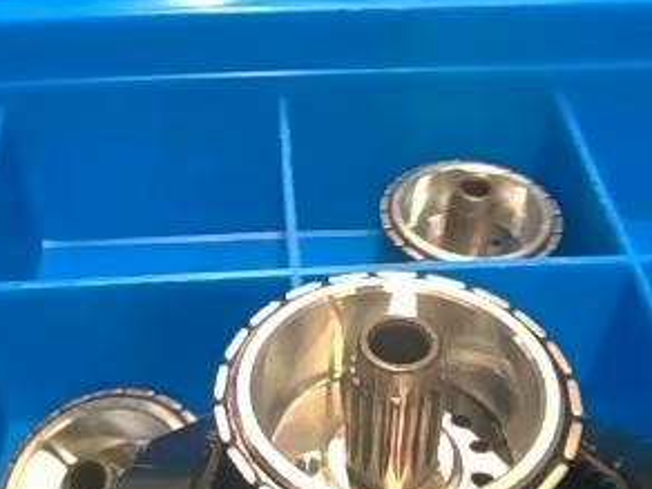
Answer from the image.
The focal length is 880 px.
Prompt: Checking: how far is the metal roller seen at 396,398 from my camera right now, in cm? Reply in plain English.
Response: Roughly 8.3cm from the viewpoint.

Prompt: Camera distance of pixel 114,63, in cm? Reply in plain English.
Response: Estimated at 16.0cm.

Prompt: Can you tell how far pixel 141,340 is from the camera, in cm? Reply in plain English.
Response: Roughly 14.3cm from the viewpoint.

Prompt: Tell me if pixel 273,409 is beyond 16cm from the camera.
Response: No

Prompt: i need the depth for pixel 595,438
I need it in cm. Reply in plain English.
Response: Close to 8.5cm.

Prompt: How far is pixel 106,48 from where the picture was taken, in cm? Reply in plain English.
Response: Depth: 15.8cm.

